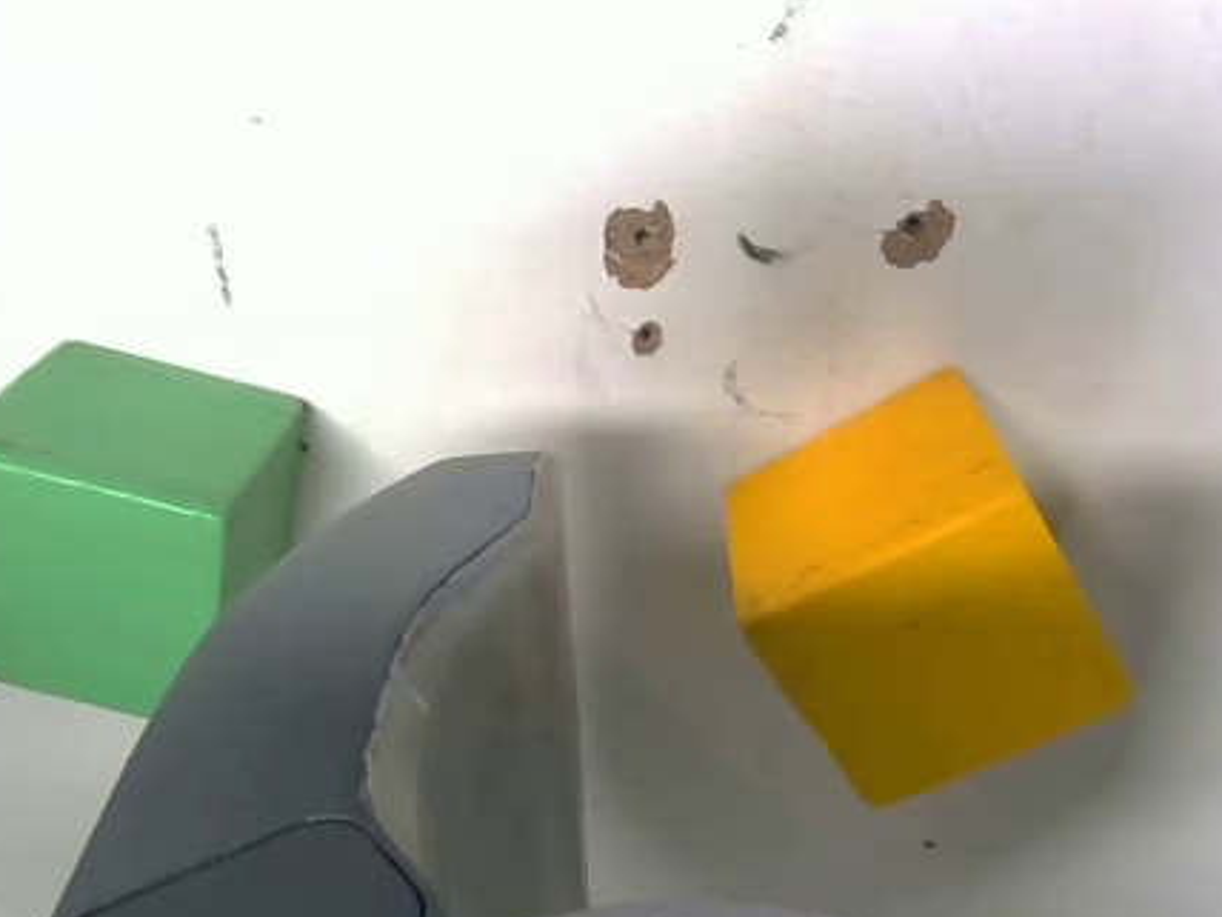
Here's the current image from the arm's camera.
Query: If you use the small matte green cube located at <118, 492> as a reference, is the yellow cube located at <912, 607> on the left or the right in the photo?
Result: right
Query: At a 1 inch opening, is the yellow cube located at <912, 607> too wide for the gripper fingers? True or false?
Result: true
